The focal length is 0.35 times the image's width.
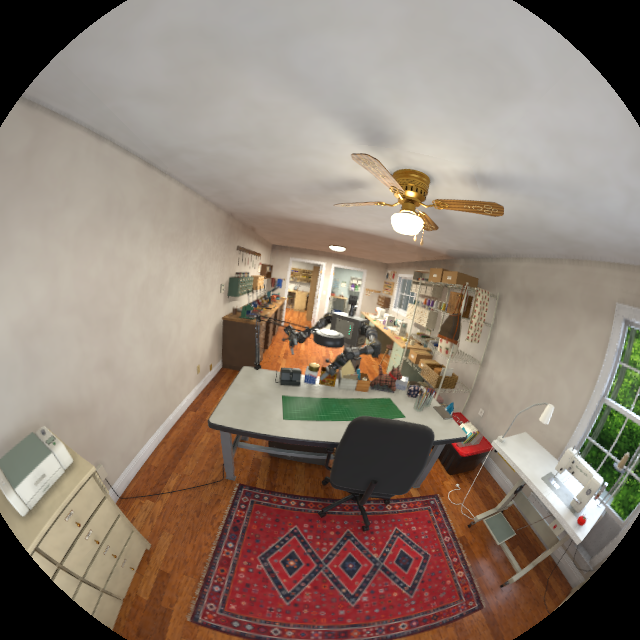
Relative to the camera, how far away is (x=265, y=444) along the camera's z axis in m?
2.040

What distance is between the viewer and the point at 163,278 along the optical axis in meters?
1.629

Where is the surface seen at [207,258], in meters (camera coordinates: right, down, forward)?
(-1.381, -0.755, 2.460)

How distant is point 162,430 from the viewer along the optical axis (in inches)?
66.15

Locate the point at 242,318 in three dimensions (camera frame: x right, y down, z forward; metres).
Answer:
(-1.240, -0.024, 3.460)

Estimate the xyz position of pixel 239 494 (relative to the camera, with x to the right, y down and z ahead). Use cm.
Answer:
(-65.1, 141.0, 135.6)

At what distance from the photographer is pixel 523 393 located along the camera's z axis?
5.191 ft

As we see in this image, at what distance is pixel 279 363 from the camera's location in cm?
414.5

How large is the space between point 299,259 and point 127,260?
18.583 ft

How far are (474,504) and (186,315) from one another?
3.581 meters

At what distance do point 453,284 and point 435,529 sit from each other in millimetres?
2604

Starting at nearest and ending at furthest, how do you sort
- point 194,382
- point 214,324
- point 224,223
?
point 194,382
point 224,223
point 214,324

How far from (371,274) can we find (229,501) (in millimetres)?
6596

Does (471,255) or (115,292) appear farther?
(471,255)

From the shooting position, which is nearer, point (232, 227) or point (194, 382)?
point (194, 382)

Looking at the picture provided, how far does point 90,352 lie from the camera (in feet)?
2.799

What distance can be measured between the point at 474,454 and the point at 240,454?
234.2 cm

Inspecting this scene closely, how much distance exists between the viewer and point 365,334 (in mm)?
2061

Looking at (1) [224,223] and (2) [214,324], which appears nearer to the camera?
(1) [224,223]

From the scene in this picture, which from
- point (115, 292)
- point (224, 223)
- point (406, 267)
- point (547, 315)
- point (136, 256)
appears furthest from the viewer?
point (406, 267)

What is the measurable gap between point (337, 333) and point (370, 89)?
144.5 cm

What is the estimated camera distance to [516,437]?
122.0 centimetres

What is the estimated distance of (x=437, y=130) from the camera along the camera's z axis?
0.593m
